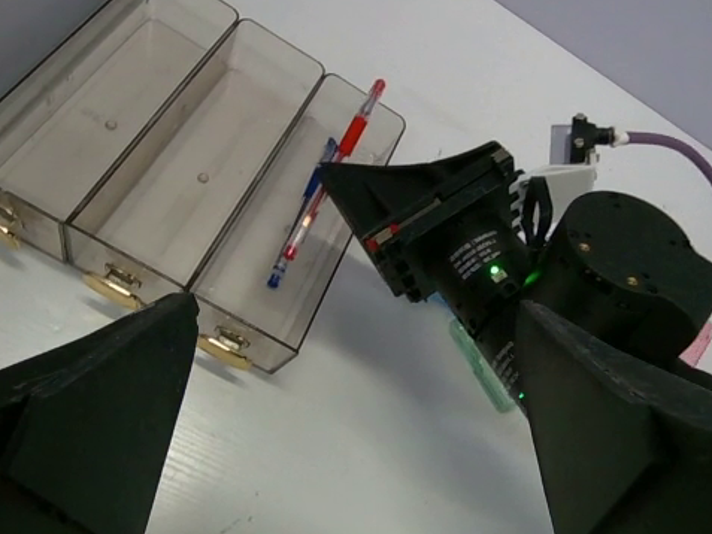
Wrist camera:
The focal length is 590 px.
Is the distance from the camera to the spot at (420, 160) greater than the distance to the containers @ (48, 121)? Yes
Find the depth of the spot at (76, 81). [millimeters] Roughly is fine. Write numbers in words. Four hundred forty-nine millimetres
What's the distance from my viewpoint to the spot at (499, 521), in millimeters? Roughly is fine. Write numbers in words. Four hundred forty-three millimetres
What's the distance from my viewpoint to the spot at (196, 221), in millimeters? Roughly is fine. Write numbers in words. Four hundred forty-three millimetres
